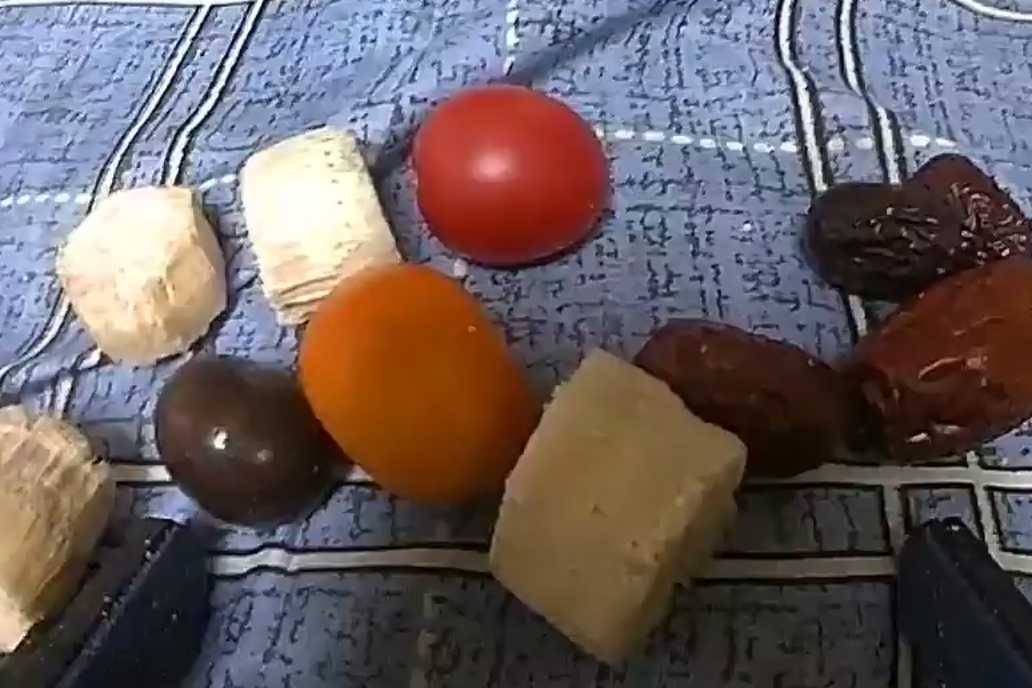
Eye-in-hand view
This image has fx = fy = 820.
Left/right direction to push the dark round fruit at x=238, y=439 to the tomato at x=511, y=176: right.
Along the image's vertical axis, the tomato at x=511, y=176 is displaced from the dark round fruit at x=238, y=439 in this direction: up.
